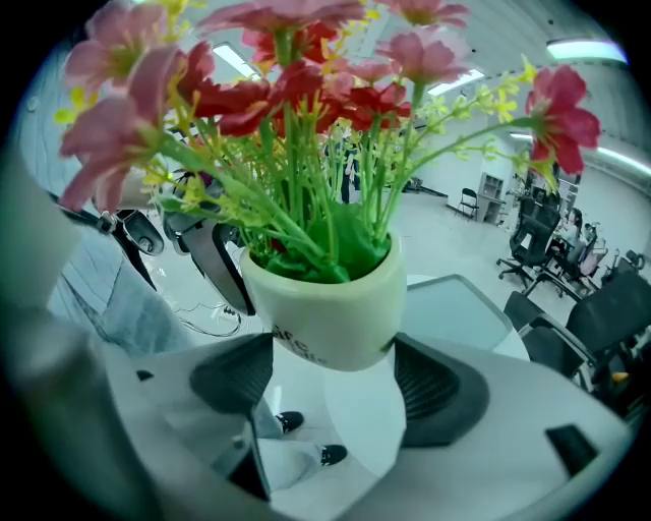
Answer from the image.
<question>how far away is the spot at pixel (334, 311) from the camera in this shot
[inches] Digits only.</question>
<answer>2.4</answer>
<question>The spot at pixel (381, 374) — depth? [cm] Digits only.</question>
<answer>22.3</answer>
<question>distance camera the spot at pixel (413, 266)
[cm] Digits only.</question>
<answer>164.9</answer>
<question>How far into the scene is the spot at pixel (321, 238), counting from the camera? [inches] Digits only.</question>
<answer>2.8</answer>
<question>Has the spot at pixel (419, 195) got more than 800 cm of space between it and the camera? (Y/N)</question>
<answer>N</answer>
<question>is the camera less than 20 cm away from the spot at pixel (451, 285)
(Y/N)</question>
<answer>N</answer>
